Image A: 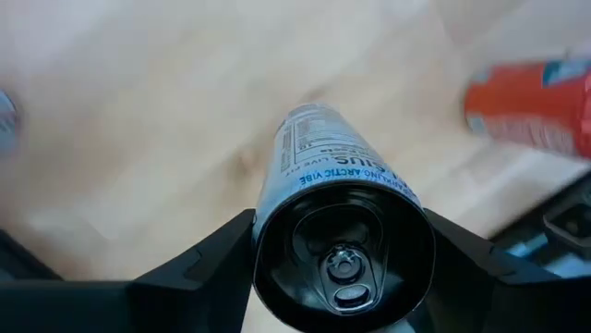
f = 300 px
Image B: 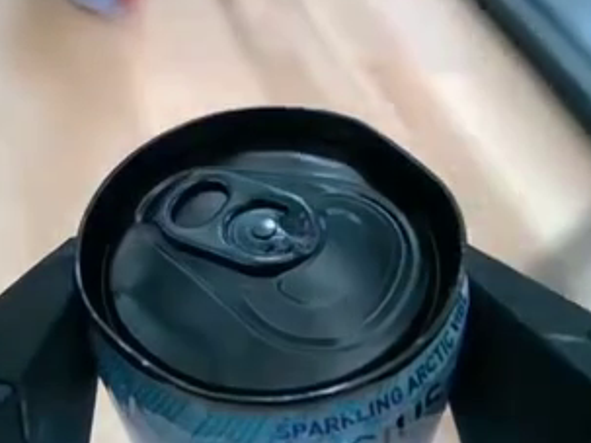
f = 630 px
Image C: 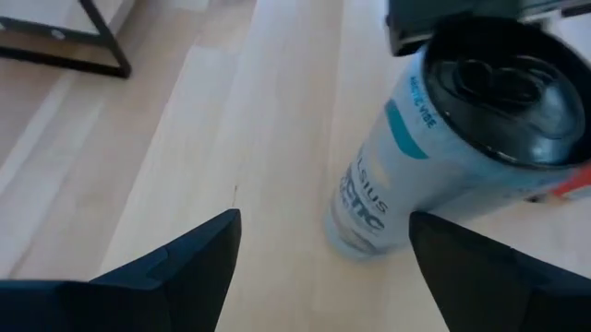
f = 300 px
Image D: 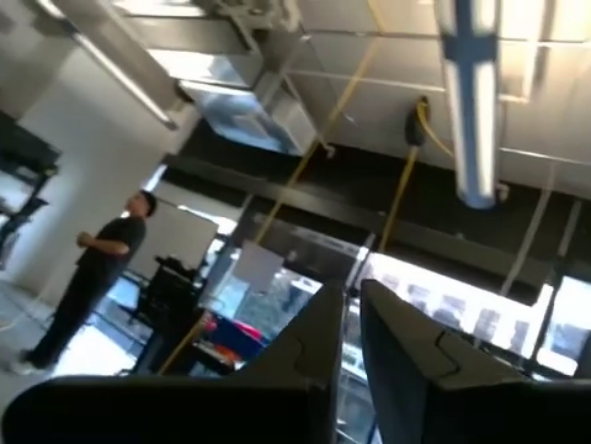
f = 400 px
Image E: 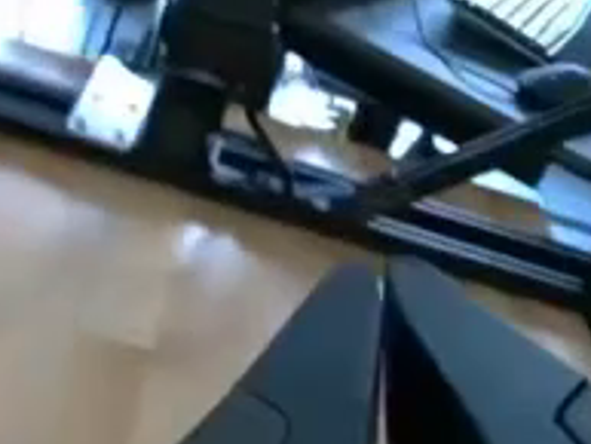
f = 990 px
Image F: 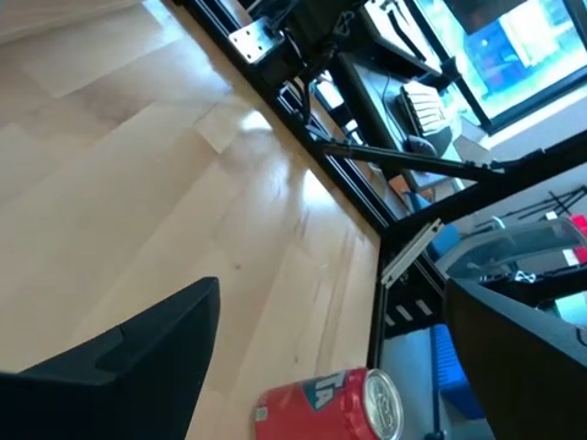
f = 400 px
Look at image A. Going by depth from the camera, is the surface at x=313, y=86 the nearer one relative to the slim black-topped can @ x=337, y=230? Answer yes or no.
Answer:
no
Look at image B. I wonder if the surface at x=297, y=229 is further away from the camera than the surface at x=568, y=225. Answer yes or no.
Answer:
no
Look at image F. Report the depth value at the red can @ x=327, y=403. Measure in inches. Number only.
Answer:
12.1
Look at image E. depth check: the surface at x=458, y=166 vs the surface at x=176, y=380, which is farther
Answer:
surface at x=458, y=166
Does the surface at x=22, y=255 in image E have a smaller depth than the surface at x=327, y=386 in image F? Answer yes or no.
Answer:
no
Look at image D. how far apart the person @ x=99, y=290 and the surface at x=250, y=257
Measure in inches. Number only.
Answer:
56.6
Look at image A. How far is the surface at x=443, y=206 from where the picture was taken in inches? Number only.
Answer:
11.8
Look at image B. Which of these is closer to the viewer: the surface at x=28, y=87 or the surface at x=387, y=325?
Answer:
surface at x=387, y=325
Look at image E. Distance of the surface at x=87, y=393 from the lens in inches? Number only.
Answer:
21.5
